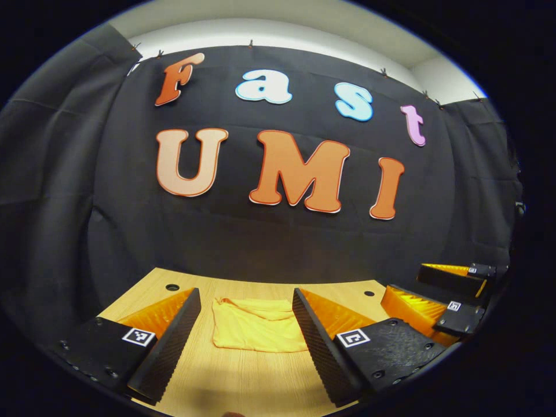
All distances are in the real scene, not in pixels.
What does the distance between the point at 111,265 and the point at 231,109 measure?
3.144ft

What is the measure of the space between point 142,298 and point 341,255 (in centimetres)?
83.2

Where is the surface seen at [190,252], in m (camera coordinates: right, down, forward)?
(-0.362, 0.211, 0.698)

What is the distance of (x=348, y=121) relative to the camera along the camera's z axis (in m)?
0.702

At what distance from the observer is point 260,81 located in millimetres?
644

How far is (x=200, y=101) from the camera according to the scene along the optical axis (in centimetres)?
62.7

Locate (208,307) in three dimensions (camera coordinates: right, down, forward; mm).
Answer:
(-227, 390, 522)

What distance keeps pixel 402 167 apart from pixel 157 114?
1188mm

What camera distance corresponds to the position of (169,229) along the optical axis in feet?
2.220

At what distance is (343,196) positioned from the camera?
2.394 ft

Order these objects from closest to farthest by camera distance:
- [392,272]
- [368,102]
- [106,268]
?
1. [106,268]
2. [368,102]
3. [392,272]

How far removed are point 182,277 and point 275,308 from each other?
1.440ft

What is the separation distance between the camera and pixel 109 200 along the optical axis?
0.576 m

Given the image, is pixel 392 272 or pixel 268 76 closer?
pixel 268 76

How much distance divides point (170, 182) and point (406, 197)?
109.1 cm

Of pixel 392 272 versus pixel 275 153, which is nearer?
pixel 275 153

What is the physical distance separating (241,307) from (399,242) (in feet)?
2.707

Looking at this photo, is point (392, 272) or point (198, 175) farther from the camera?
point (392, 272)

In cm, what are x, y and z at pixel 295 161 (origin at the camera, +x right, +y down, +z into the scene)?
(7.2, -20.2, 68.9)

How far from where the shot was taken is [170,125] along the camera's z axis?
62.3cm

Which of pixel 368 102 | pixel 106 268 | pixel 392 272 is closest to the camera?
pixel 106 268

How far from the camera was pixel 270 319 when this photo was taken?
495 mm

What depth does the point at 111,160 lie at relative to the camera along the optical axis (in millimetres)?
569
